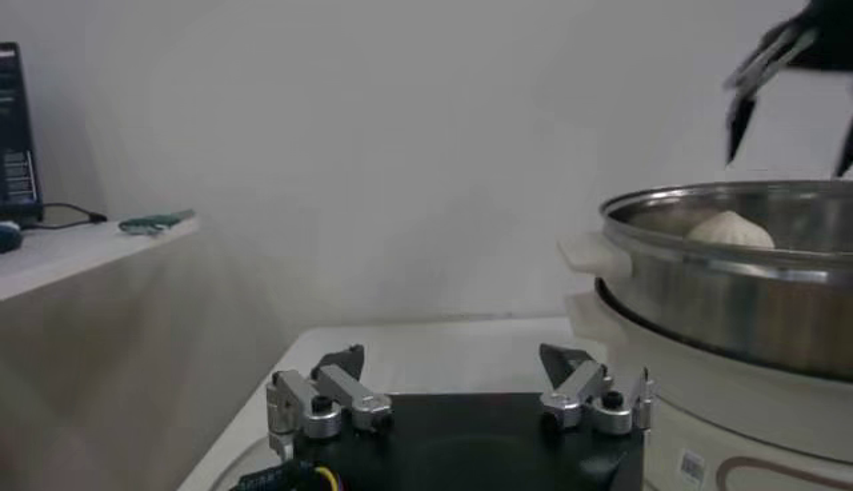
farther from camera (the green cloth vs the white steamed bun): green cloth
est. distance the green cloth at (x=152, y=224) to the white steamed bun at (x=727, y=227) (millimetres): 629
